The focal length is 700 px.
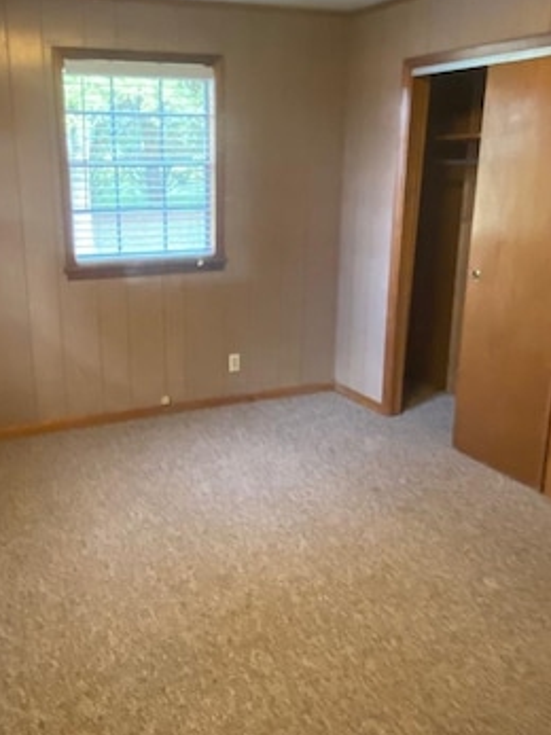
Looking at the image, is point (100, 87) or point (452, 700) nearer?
point (452, 700)

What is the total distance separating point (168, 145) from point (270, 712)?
2.98 m

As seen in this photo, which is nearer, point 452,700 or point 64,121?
point 452,700

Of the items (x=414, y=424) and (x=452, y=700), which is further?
(x=414, y=424)

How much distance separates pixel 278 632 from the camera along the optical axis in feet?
7.73

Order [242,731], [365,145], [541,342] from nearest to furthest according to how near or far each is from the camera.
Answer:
[242,731] → [541,342] → [365,145]

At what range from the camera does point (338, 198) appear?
445 cm

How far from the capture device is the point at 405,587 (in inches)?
104

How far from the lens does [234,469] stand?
3558mm

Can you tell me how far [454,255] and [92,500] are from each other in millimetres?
2914

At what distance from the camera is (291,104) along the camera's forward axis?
4177mm

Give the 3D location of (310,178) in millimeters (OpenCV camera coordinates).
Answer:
(182, -1159, 4339)

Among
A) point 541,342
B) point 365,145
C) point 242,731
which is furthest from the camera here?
point 365,145

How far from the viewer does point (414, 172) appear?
4004 millimetres

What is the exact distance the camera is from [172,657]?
86.8 inches

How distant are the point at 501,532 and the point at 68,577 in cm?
179

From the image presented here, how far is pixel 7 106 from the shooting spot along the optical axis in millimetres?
3451

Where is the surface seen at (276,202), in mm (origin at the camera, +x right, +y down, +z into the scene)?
(-24, -1005, 4273)

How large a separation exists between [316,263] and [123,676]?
9.76ft

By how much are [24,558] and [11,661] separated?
1.99 feet

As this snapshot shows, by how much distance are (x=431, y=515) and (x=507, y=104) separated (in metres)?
1.91

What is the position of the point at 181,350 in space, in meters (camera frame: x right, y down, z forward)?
(-0.60, -0.10, 4.21)

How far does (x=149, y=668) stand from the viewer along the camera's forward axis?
215 cm
